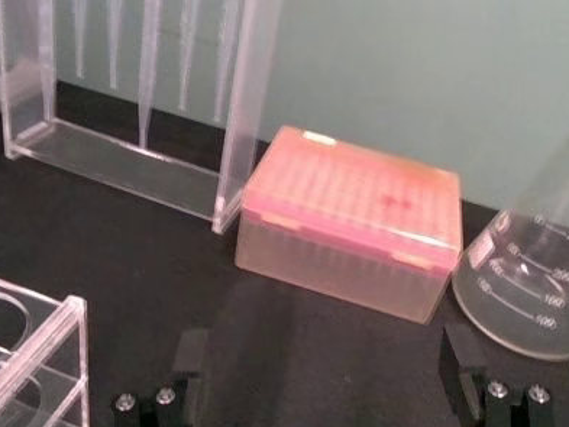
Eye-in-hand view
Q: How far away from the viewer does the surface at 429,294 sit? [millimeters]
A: Depth: 307 mm.
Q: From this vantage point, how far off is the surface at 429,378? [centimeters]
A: Looks like 29.1 cm.
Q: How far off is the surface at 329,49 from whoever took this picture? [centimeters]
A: It's about 71.3 cm away.
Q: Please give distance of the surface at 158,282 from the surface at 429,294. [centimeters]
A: I get 14.4 cm.
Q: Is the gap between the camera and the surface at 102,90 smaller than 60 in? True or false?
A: True.
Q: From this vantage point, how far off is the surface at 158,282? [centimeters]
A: Estimated at 30.7 cm.
